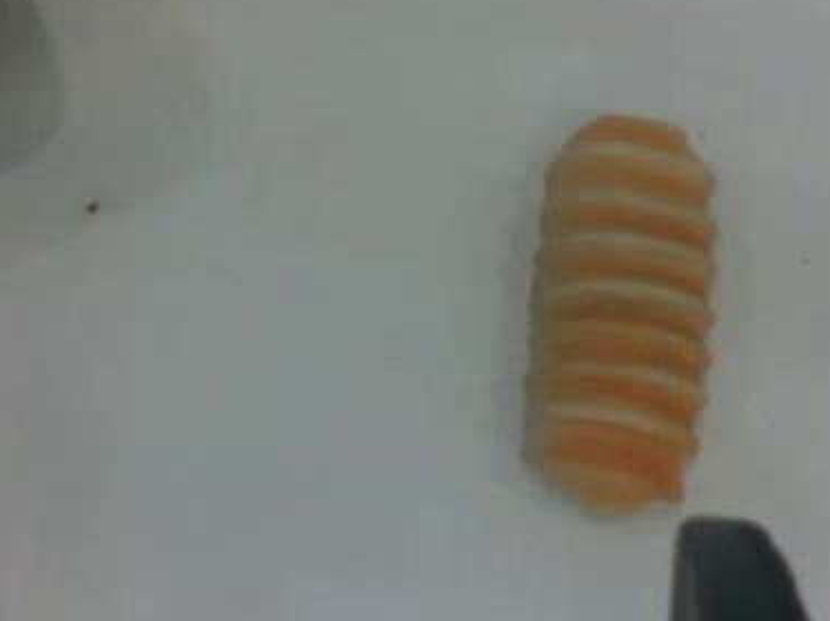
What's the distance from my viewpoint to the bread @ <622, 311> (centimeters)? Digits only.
46.7

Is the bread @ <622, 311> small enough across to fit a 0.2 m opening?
yes

